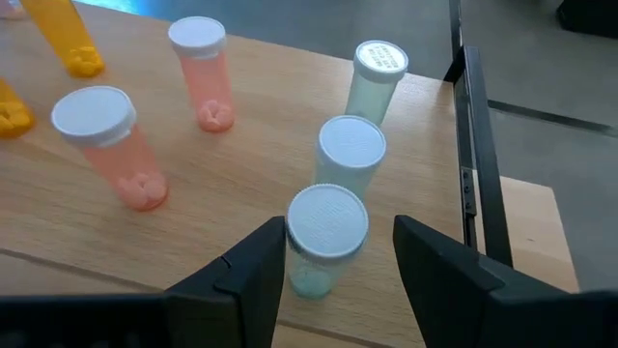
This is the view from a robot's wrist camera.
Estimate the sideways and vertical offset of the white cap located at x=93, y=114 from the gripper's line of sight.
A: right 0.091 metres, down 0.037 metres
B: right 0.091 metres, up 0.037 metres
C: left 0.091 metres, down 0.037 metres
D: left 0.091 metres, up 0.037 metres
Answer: D
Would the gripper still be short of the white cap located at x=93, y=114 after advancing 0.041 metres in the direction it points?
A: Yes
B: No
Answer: B
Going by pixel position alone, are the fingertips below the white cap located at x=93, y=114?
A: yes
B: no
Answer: A
